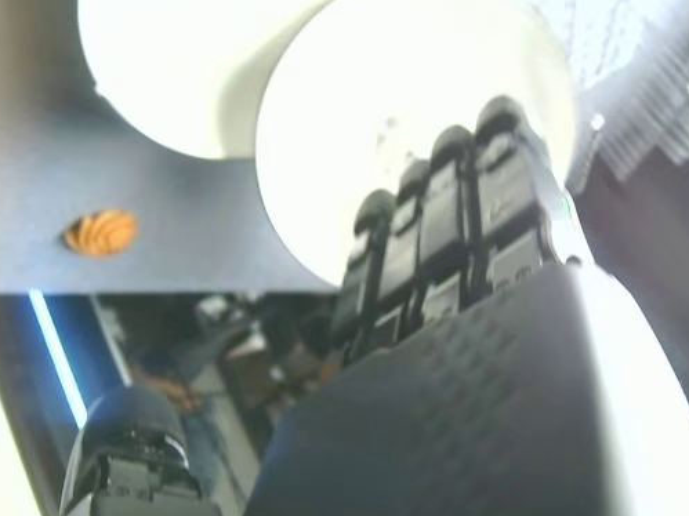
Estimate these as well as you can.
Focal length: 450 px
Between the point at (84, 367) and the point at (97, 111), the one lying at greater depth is the point at (84, 367).
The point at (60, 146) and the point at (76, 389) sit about 41.7 cm from each other.
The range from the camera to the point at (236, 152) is 25.1 cm.
